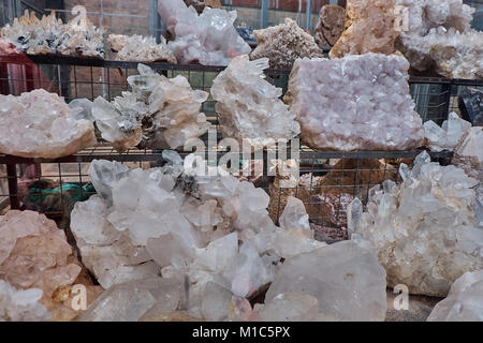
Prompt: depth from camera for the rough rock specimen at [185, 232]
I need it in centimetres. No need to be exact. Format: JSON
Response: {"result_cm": 83}

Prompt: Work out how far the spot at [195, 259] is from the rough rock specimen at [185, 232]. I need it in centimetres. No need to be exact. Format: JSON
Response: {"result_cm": 5}

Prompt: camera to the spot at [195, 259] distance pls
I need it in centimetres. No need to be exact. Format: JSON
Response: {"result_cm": 81}

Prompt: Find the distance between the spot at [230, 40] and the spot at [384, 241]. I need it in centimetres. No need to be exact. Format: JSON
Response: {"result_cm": 56}

